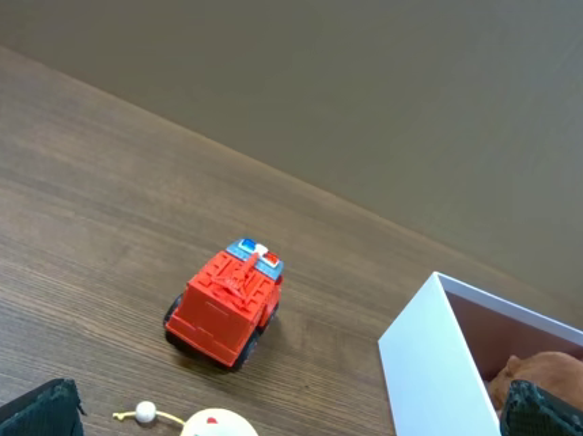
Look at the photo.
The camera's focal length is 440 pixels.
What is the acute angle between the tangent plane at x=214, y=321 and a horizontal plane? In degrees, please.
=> 88°
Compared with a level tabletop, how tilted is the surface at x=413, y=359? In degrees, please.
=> 86°
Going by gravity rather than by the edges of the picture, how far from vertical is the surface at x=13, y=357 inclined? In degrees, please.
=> 90°
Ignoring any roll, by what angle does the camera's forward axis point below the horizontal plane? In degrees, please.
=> 27°
